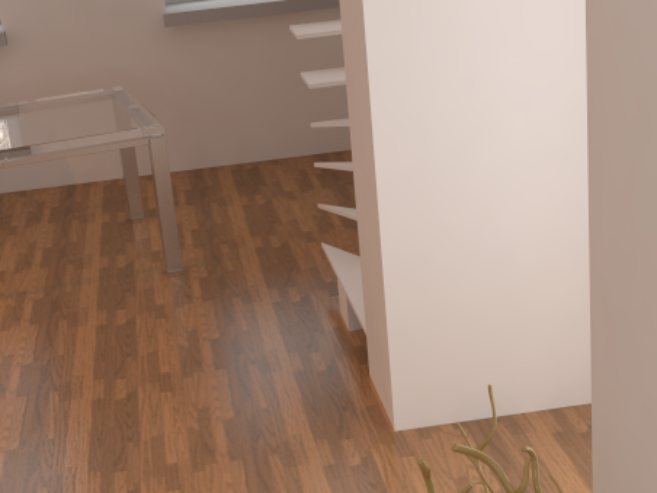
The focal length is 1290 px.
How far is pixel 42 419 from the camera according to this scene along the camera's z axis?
489 cm

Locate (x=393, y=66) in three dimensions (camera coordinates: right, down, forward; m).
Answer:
(0.21, -0.58, 4.16)

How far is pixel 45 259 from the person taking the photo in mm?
6743

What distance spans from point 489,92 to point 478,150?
0.64 ft

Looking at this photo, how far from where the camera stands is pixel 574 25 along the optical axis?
421cm

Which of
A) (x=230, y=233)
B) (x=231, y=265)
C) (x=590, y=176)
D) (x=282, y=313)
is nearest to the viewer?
(x=590, y=176)

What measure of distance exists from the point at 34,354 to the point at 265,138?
3063 mm

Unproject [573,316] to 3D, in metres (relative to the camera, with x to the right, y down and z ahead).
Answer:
(0.86, 0.24, 4.53)

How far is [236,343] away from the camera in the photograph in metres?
5.44

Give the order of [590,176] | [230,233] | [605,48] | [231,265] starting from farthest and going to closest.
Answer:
[230,233], [231,265], [590,176], [605,48]

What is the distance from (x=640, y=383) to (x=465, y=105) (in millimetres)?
2350

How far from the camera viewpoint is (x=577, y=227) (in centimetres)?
443

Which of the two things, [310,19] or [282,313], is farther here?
[310,19]

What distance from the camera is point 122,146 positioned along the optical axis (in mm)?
6123

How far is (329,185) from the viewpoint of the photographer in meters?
7.60

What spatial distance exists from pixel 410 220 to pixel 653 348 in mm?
2440

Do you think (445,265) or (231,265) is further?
(231,265)

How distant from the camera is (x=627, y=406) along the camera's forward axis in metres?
2.06

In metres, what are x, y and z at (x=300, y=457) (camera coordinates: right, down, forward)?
(-0.10, 0.73, 4.44)

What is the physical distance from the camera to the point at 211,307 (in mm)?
5875

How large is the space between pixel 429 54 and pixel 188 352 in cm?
187

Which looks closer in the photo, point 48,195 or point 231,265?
point 231,265

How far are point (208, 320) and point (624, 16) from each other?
403 cm
